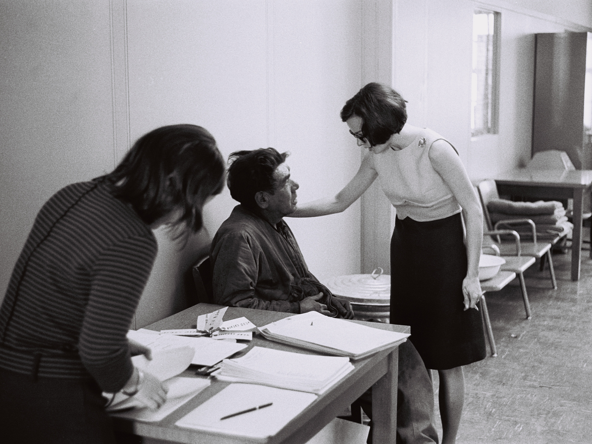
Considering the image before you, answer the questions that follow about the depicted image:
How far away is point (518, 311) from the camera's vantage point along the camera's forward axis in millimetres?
5476

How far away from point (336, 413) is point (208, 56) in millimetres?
1711

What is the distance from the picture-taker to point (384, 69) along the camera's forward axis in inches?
177

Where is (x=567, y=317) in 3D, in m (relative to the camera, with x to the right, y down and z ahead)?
(1.99, 0.70, 5.27)

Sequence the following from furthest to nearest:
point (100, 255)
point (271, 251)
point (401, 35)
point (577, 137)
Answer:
point (577, 137), point (401, 35), point (271, 251), point (100, 255)

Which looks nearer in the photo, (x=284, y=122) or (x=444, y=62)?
(x=284, y=122)

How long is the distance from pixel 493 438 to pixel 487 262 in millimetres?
1412

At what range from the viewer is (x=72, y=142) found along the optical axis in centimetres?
232

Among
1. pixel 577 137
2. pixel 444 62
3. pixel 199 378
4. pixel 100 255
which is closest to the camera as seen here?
pixel 100 255

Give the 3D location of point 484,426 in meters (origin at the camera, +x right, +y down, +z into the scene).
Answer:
(0.89, 0.96, 3.37)

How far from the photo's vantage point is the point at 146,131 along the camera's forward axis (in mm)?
2669

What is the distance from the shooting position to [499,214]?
19.9 ft

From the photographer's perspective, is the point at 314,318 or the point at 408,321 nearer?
the point at 314,318

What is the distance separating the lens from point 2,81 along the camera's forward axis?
204 cm

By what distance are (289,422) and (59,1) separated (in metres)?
1.50

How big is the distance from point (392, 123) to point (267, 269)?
0.73 meters

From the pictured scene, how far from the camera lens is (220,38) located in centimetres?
310

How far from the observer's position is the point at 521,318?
5292 mm

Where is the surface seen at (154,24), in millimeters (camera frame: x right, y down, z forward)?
(-529, -737, 2677)

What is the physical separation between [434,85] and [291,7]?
198cm

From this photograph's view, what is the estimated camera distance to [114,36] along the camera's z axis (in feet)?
8.14

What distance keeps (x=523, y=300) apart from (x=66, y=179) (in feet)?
13.7
